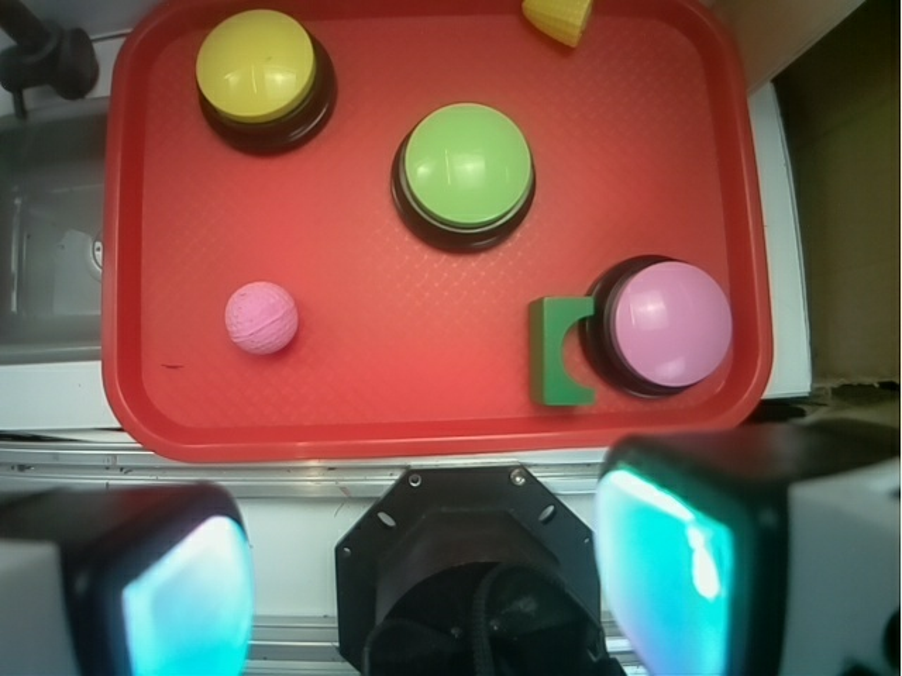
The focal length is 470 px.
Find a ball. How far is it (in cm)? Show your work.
Location: (264, 317)
Endpoints: (224, 318), (298, 318)
Size in the image = 298 - 224 = 74 px
True size ≈ 4.1 cm
Depth = focal length × true size / size in the image = 470 × 4.1 / 74 = 26.0 cm
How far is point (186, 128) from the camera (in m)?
0.302
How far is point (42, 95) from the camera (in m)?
0.307
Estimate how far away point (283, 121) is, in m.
0.287
